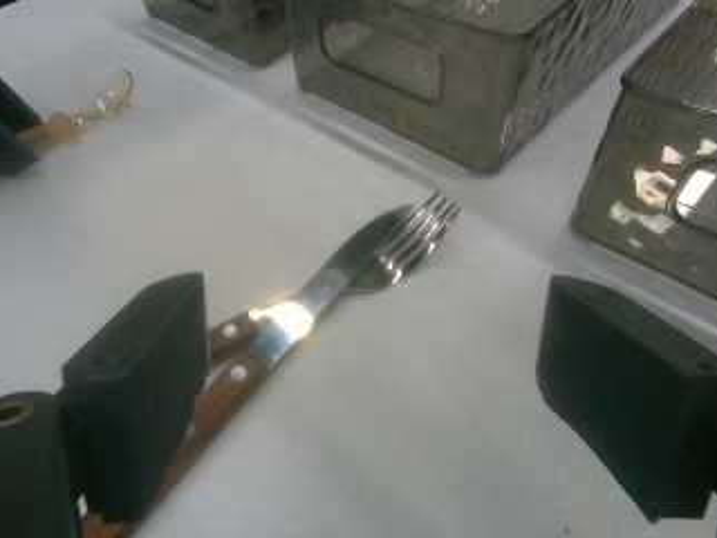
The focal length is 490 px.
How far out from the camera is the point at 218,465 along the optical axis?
174 mm

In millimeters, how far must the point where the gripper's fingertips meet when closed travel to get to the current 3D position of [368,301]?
104

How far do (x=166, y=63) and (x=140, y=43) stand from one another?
4.4cm

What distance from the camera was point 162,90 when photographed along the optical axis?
329 mm

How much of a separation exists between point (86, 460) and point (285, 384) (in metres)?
0.130

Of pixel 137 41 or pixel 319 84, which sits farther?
pixel 137 41

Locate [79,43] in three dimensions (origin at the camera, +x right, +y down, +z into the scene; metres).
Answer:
(-0.225, -0.182, 0.377)

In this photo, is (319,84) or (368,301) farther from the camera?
(319,84)

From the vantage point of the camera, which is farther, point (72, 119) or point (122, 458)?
point (72, 119)

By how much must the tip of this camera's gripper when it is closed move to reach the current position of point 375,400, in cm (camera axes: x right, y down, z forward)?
(0.4, 4.4, 7.6)

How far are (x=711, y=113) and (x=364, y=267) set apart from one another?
13.5 cm

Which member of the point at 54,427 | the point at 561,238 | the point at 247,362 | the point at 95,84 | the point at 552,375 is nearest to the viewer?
the point at 54,427

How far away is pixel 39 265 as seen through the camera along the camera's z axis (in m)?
0.236

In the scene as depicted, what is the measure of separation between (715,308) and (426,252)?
0.391 ft

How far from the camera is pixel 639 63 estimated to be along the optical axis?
0.605 feet

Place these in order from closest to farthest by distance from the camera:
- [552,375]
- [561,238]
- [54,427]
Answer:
[54,427]
[552,375]
[561,238]

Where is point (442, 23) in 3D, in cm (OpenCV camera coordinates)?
(3.7, -10.8, 21.6)

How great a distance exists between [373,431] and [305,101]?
8.60 inches

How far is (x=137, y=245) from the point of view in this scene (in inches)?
9.52

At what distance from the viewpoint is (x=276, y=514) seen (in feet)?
0.537

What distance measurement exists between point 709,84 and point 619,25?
0.066 m

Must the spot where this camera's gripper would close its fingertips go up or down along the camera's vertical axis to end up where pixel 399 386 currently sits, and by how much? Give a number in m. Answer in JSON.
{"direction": "down", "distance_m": 0.039}

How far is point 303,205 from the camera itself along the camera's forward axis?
0.256 m

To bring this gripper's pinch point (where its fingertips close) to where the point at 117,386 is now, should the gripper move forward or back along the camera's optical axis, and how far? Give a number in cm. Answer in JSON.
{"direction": "back", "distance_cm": 5.0}

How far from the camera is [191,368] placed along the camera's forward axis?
87 mm

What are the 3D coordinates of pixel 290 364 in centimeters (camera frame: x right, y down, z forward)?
(-2.8, 3.9, 19.9)

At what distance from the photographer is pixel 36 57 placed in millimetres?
366
